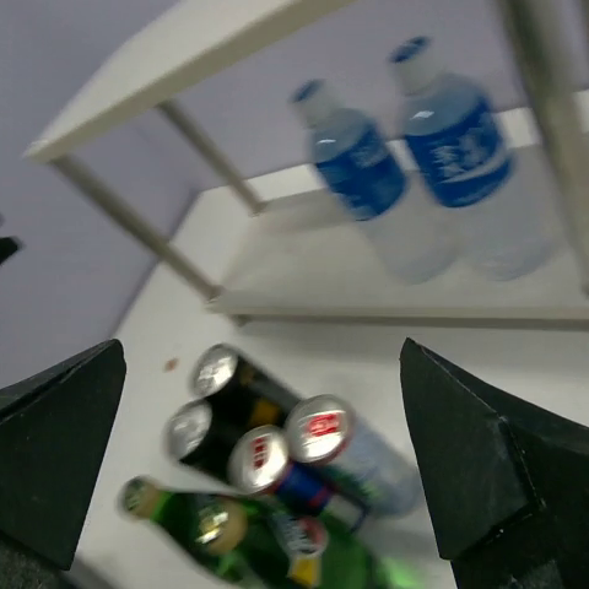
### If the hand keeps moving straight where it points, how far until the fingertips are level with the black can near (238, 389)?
about 126 mm

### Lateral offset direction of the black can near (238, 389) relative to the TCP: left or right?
left

